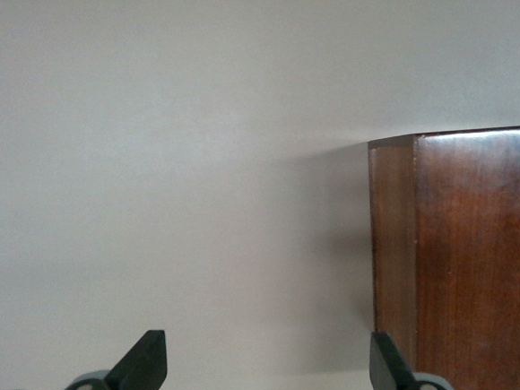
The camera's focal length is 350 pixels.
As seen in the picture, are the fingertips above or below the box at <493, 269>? below
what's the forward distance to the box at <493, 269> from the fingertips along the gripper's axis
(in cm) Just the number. 21.4
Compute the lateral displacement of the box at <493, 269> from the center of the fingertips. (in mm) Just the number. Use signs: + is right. 233
